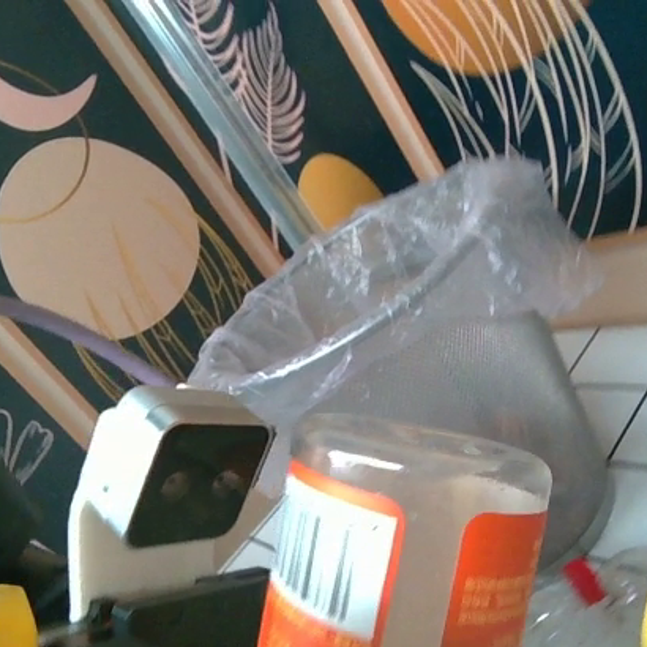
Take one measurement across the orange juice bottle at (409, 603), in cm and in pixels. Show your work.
True size ≈ 5.2 cm
Endpoints: (270, 580), (522, 623)
Apparent size = √((522 − 270)² + (623 − 580)²) = 256 px
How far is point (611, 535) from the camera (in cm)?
49.7
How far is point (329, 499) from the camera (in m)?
0.122
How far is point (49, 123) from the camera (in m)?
0.745
